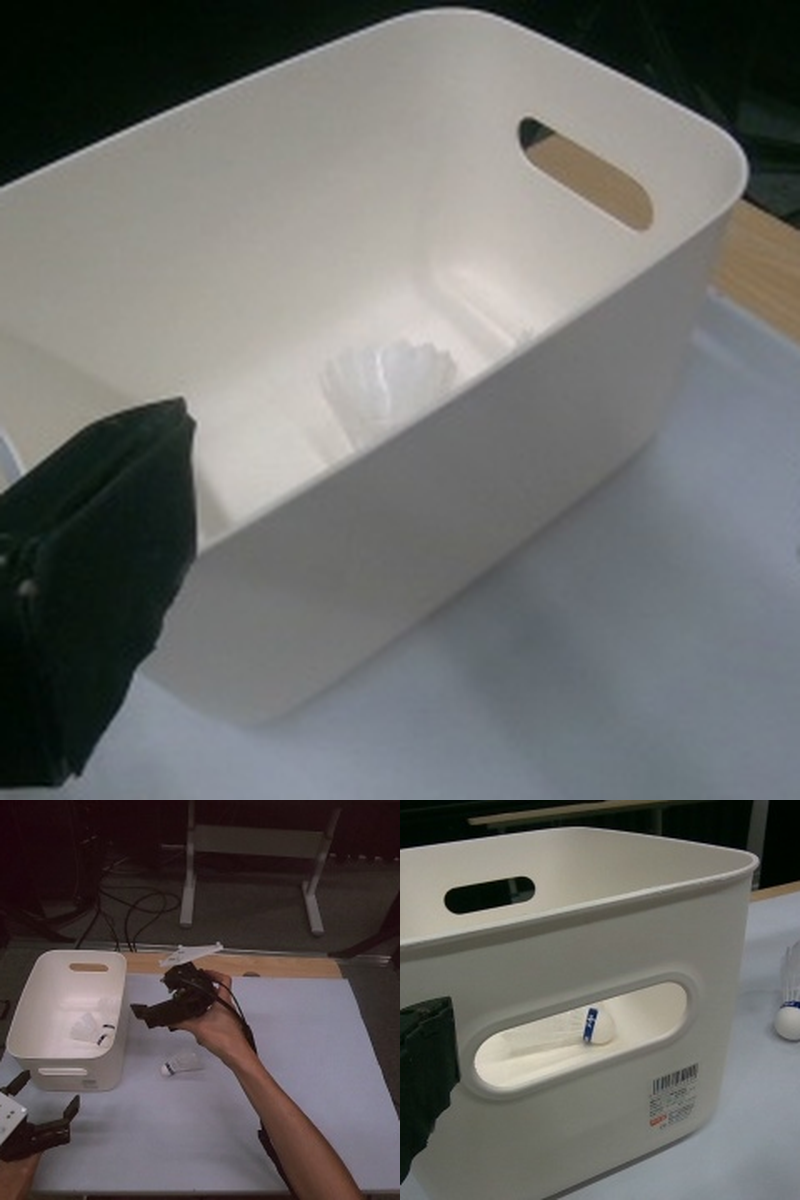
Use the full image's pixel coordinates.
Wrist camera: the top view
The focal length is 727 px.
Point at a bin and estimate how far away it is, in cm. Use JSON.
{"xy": [504, 438], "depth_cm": 22.4}
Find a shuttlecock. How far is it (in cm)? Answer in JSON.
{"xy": [388, 382], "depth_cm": 36.5}
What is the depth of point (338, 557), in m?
0.208
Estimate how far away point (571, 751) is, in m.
0.267
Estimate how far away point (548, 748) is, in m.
0.268
